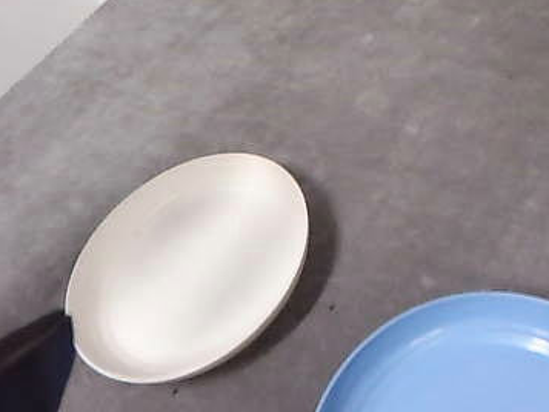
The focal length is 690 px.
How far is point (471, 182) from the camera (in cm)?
50.5
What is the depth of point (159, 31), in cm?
79.6
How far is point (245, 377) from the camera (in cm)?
46.3
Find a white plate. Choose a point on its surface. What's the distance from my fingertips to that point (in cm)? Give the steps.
Where the fingertips would meet: at (333, 330), depth ≈ 12.3 cm
White plate: at (189, 266), depth ≈ 54.5 cm
Ahead = object depth - fingertip depth = 54.5 - 12.3 = 42.2 cm
Right of the fingertips ≈ -10.9 cm
Down from the fingertips ≈ 5.1 cm
Straight-line distance = √(ahead² + right² + down²) = √(42.2² + (-10.9)² + 5.1²) = 43.9 cm
